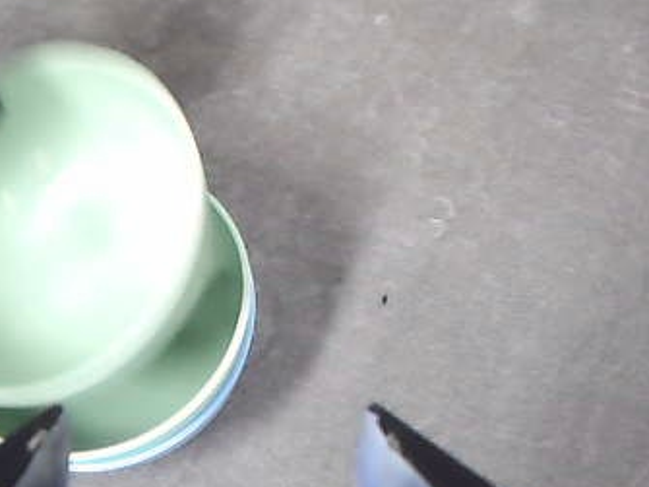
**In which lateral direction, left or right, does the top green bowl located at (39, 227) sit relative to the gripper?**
Left.

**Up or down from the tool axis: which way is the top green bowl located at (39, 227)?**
Down.

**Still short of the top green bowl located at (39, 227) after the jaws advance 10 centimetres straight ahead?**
Yes.

